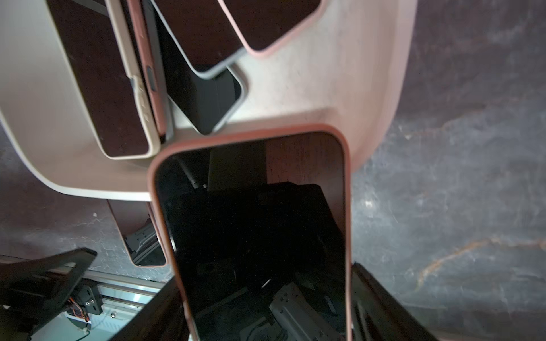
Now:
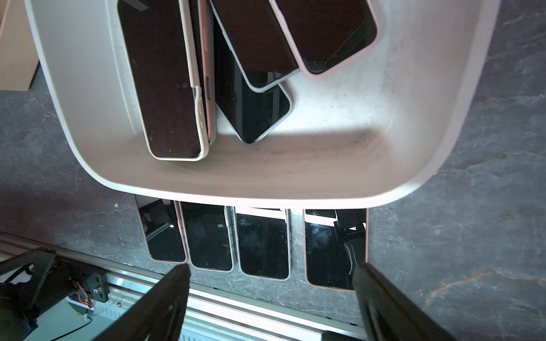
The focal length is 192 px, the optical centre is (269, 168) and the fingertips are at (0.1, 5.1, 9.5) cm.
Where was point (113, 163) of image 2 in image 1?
[69, 168]
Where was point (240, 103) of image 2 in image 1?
[193, 93]
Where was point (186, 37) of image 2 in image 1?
[115, 23]
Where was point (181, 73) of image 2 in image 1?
[117, 64]
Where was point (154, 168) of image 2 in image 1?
[112, 169]
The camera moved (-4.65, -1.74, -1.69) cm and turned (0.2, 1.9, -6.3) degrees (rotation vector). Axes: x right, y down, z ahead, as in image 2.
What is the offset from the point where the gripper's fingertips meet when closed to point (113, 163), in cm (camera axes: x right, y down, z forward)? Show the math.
Same point in image 1: (69, 168)
Lens distortion: small
Without the rotation = (69, 168) rotated by (-0.2, -1.9, 6.3) degrees = (57, 146)
Shift in x = 57 - 113 = -56 px
Pixels from centre = 57 - 269 = -212 px
Depth = (focal length * move right - pixels from centre * move ahead) / shift = (192 * (-4.65) - (-212) * (-1.69)) / (-56) = (-892.8 - 358.28) / (-56) = -1251.08 / (-56) = 22.3 cm
Right of the camera ~ -18.3 cm
Down from the camera ~ -0.6 cm
Offset = (right, down, depth) - fingertips = (-18.3, -0.6, 22.3) - (0.1, 5.1, 9.5) = (-18.4, -5.7, 12.8) cm
If I closed now, would that point be between the fingertips? no
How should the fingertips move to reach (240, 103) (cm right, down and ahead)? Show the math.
Same point in image 1: (193, 93)
Lens distortion: small
Without the rotation = (193, 93) rotated by (-0.2, -1.9, 6.3) degrees = (194, 84)
Shift in x = 194 - 240 = -46 px
Pixels from centre = 194 - 269 = -75 px
Depth = (focal length * move right - pixels from centre * move ahead) / shift = (192 * (-4.65) - (-75) * (-1.69)) / (-46) = (-892.8 - 126.75) / (-46) = -1019.55 / (-46) = 22.2 cm
Right of the camera ~ -3.4 cm
Down from the camera ~ -7.1 cm
Offset = (right, down, depth) - fingertips = (-3.4, -7.1, 22.2) - (0.1, 5.1, 9.5) = (-3.5, -12.2, 12.7) cm
If I closed now, would that point be between the fingertips? no
